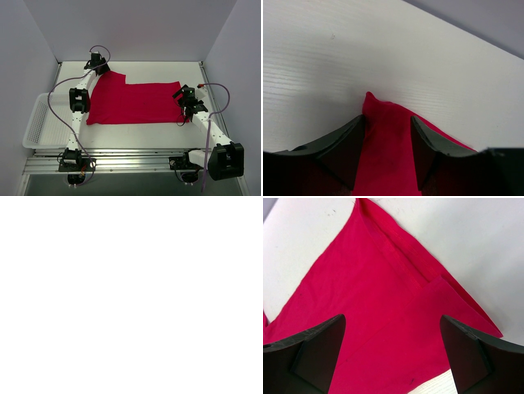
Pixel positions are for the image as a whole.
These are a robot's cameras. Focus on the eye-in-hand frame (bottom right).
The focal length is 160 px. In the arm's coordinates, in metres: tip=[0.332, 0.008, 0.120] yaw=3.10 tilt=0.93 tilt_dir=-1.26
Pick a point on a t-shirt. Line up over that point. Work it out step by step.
T-shirt: pixel (377, 300)
Spot straight below the gripper: (421, 306)
Gap right in the image ≈ -0.080 m
Gap up in the image ≈ 0.009 m
Image right, in the arm's axes = (cos(yaw), sin(yaw)) = (cos(3.10), sin(3.10)) = (-0.999, 0.042)
Image up, in the arm's axes = (-sin(yaw), cos(yaw)) = (-0.042, -0.999)
Move = gap right * image right + gap up * image up = -0.080 * (-0.999, 0.042) + 0.009 * (-0.042, -0.999) = (0.080, -0.012) m
Target = tip + move = (0.332, 0.008) + (0.080, -0.012) = (0.412, -0.004) m
Distance to move = sqrt(0.080^2 + (-0.012)^2) = 0.081 m
Lined up before the move (within 0.02 m)? 0.081 >= 0.02, so no
